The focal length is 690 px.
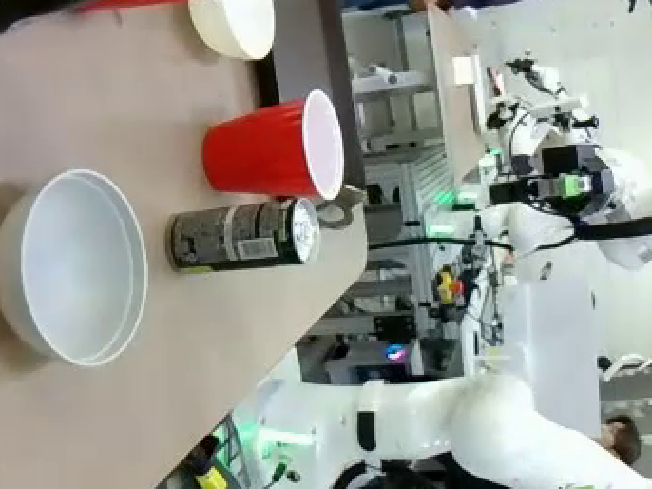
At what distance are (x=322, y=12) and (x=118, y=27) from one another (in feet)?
1.66

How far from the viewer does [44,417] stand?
39.2cm

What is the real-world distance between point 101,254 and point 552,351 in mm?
3073

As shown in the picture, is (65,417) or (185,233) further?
(185,233)

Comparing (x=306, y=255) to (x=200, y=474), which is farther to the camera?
(x=200, y=474)

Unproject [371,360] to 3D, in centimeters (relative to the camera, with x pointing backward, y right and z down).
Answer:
(-307.2, 20.5, 52.2)

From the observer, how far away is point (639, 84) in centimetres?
399.1

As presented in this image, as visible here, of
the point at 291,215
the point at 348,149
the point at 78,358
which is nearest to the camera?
the point at 78,358

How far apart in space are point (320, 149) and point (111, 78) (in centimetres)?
19.6

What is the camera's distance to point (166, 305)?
53.9cm

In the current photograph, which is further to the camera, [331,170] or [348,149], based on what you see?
[348,149]

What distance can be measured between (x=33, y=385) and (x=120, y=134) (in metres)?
0.20

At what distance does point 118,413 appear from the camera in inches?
18.33

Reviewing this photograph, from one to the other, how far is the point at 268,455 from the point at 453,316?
2123mm

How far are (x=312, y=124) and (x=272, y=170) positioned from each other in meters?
0.05

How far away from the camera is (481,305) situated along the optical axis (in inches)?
124.17

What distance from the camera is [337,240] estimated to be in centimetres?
96.4

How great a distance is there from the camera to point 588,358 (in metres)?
3.26

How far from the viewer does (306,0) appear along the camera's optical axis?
0.90 metres

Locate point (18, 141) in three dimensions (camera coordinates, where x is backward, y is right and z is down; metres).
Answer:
(-0.388, -0.187, -0.063)

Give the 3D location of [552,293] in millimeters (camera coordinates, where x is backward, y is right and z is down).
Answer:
(-3323, 1133, 245)

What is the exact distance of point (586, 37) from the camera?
396.0 cm

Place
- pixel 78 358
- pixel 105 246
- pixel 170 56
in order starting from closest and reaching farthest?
pixel 78 358, pixel 105 246, pixel 170 56
